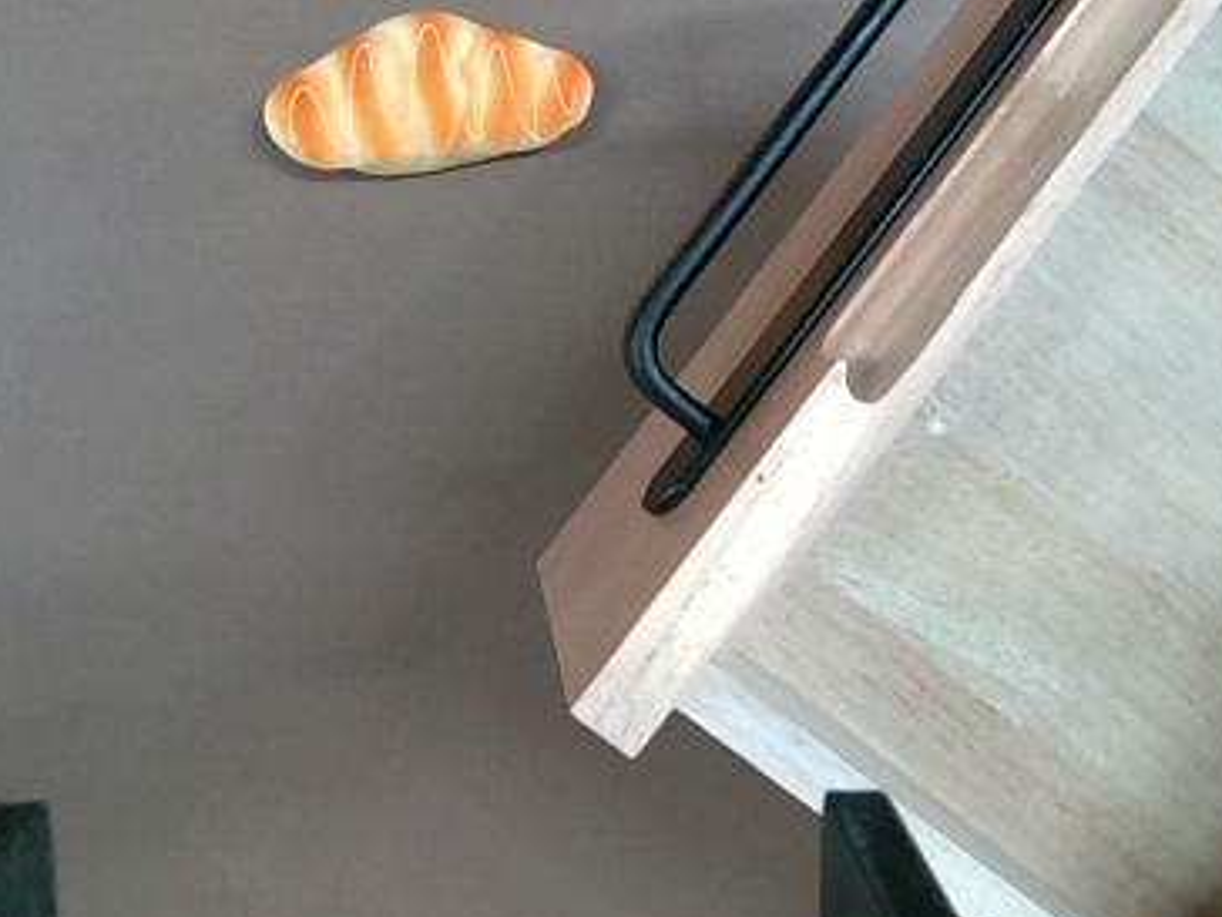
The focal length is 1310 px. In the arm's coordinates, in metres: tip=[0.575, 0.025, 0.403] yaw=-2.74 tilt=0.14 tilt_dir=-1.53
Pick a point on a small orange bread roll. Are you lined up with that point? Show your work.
Small orange bread roll: at (431, 92)
Spot straight below the gripper: (449, 425)
Error right in the picture ≈ -0.005 m
Error up in the picture ≈ 0.137 m
Picture right, in the arm's axes = (cos(yaw), sin(yaw)) = (cos(-2.74), sin(-2.74)) = (-0.920, -0.391)
Picture up, in the arm's axes = (-sin(yaw), cos(yaw)) = (0.391, -0.920)
Move = error right × picture right + error up × picture up = -0.005 × (-0.920, -0.391) + 0.137 × (0.391, -0.920) = (0.058, -0.124) m
Goal = tip + move = (0.575, 0.025) + (0.058, -0.124) = (0.633, -0.099) m
Length of the move = √(0.058² + (-0.124)²) = 0.137 m
Lined up (within 0.02 m)? 0.137 ≥ 0.02, so no
